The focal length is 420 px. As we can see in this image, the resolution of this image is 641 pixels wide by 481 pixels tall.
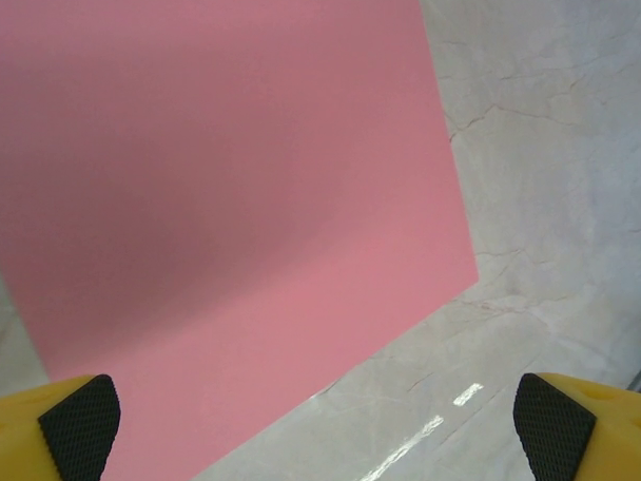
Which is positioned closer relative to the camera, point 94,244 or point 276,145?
point 94,244

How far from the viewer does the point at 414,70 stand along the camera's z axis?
0.634 feet

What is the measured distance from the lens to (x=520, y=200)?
0.24m

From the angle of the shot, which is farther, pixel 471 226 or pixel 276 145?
pixel 471 226

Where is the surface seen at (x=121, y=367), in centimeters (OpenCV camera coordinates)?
(-6.0, 3.8, 12.3)

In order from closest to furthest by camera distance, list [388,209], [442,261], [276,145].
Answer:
1. [276,145]
2. [388,209]
3. [442,261]

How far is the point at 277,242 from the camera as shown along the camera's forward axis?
153 mm

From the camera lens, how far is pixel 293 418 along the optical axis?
6.20 inches

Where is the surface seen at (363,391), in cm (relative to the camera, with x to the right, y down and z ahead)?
(1.8, 6.5, 17.8)

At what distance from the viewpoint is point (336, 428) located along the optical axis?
0.17 meters

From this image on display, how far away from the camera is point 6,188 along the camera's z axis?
10.6cm

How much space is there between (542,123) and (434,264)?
5.16 inches

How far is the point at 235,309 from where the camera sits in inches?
5.66

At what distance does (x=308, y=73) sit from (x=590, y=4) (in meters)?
0.26

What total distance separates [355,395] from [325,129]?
11.1cm

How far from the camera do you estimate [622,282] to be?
33.2cm

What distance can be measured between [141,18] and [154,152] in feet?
0.13

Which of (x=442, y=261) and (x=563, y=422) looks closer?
(x=563, y=422)

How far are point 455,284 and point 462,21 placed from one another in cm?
13.5

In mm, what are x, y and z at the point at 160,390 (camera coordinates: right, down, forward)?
(-51, 47, 129)

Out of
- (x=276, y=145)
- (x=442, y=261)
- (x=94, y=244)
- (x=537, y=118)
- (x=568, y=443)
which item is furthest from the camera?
(x=537, y=118)

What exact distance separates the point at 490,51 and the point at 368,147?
0.11 metres

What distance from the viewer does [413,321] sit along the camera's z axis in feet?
0.64
